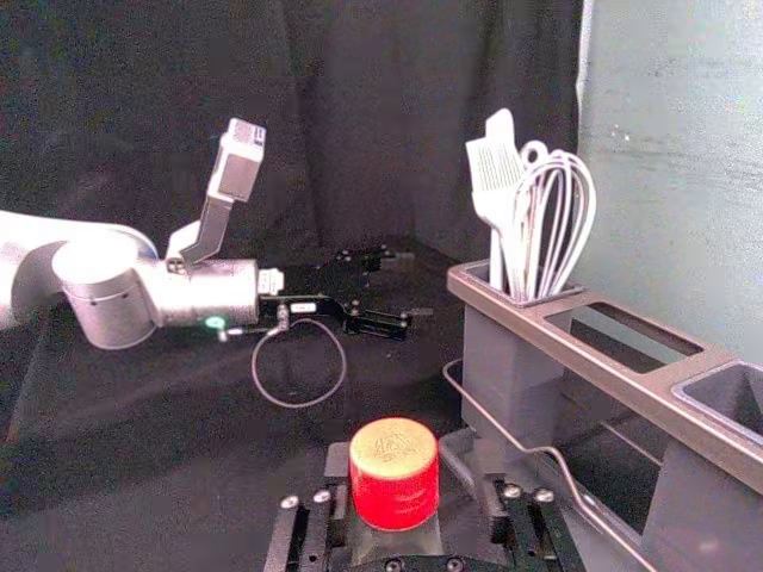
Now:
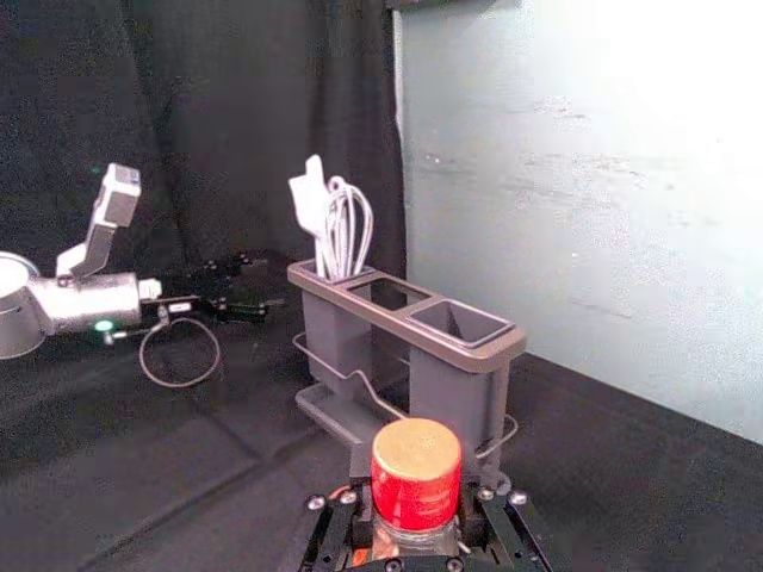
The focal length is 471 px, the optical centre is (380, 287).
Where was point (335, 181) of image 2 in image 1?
[532, 148]
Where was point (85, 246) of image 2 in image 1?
[198, 224]
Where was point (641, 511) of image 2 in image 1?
out of view
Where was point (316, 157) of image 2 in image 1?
[503, 114]
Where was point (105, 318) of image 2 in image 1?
[217, 314]
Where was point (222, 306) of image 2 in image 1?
[354, 312]
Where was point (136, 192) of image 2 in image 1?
[258, 156]
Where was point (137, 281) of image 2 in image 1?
[257, 271]
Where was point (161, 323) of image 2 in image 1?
[279, 327]
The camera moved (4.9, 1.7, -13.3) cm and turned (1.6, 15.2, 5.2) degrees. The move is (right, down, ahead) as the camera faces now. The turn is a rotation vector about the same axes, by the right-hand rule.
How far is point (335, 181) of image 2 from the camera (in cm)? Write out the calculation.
Same point in image 1: (532, 148)
Lens distortion: small
Without the rotation = (532, 148) rotated by (-1.6, -15.2, -5.2) degrees = (390, 161)
Parallax in x = 390 − 335 = 55 px
Pixels from centre = 390 − 380 = 10 px
Depth = (focal length × move right − pixels from centre × move ahead) ÷ parallax = (471 × 4.9 − 10 × (-13.3)) ÷ 55 = (2307.9 − (-133)) ÷ 55 = 2440.9 ÷ 55 = 44.4 cm
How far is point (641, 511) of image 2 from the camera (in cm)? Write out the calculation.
Same point in image 1: out of view, so can't triangulate
Depth by eye ≈ 37.9 cm
